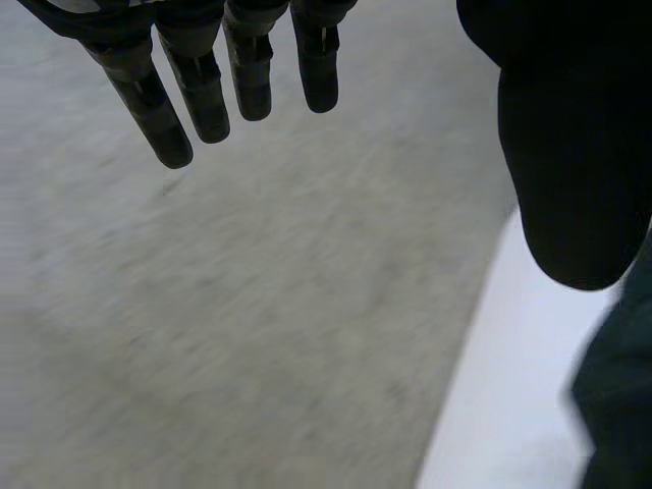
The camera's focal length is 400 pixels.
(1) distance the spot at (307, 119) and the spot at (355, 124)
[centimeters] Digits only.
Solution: 10.5
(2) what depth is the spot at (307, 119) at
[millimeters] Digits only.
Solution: 853
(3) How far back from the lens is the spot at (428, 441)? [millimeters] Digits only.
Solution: 553
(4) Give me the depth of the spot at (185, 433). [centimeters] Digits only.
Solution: 50.3
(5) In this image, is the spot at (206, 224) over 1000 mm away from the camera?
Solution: nope
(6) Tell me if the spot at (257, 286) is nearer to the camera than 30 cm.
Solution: nope
